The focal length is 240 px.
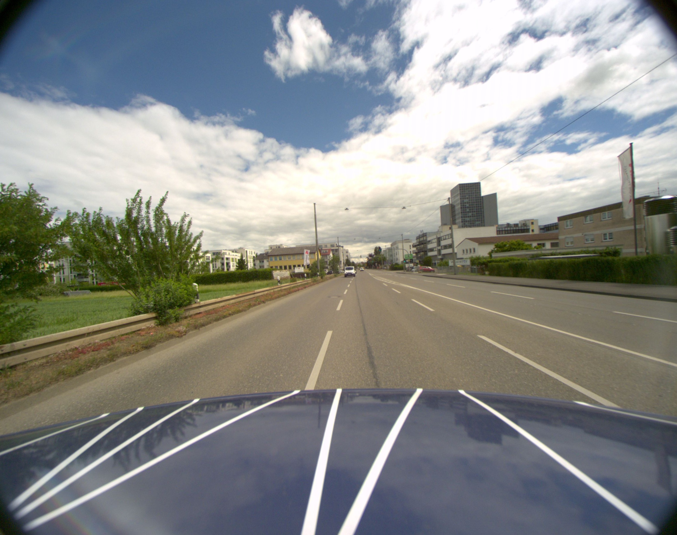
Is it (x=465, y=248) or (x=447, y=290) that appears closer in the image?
(x=447, y=290)

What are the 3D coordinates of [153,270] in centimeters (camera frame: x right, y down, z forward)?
(-536, 1, 685)

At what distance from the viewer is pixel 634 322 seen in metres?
6.24

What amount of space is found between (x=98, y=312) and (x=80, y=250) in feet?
71.5

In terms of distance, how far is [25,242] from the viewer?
3279 millimetres

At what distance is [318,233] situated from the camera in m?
32.1

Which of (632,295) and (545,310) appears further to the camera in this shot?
(632,295)

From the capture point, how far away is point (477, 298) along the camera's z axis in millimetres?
11602

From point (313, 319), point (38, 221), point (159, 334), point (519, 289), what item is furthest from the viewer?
point (519, 289)

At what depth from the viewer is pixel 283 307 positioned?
10.7 metres

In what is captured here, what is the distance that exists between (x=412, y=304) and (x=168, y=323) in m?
8.57

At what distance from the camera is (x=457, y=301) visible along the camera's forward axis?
424 inches

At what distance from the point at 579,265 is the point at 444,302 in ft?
38.5

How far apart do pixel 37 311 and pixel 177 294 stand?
2.43 meters

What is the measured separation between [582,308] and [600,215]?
39.4 meters

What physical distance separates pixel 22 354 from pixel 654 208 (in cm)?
2732

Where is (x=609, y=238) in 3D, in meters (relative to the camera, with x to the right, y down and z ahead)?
(37.89, -4.45, 33.40)

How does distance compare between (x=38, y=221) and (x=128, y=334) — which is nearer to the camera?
(x=38, y=221)

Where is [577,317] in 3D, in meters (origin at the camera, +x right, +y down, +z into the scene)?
(7.01, 1.40, 7.00)

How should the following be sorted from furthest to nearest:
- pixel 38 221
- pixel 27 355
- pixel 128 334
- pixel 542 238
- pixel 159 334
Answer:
pixel 542 238 > pixel 159 334 > pixel 128 334 > pixel 38 221 > pixel 27 355

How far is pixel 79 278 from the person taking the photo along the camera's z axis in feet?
16.4

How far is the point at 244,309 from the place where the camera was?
885cm

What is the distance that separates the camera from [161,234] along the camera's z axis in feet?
20.8
